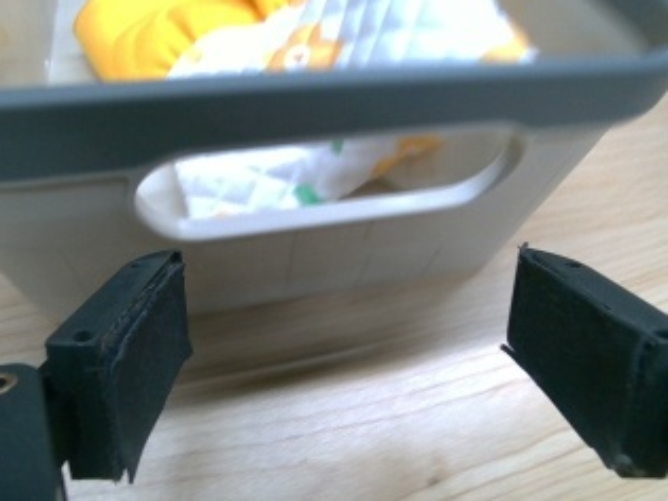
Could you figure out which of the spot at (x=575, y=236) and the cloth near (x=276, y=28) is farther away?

spot at (x=575, y=236)

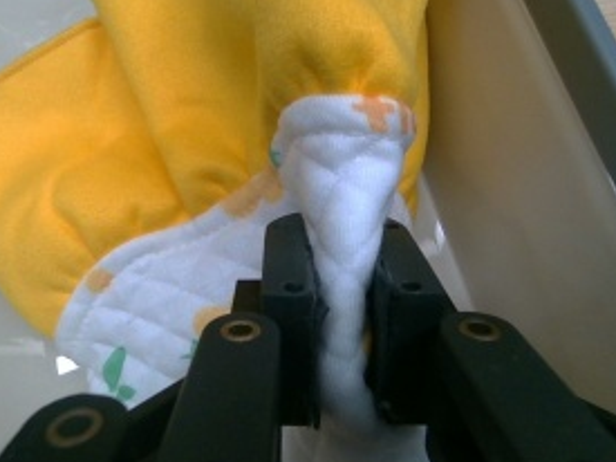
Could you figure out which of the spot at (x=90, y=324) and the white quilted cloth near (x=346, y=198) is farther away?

spot at (x=90, y=324)

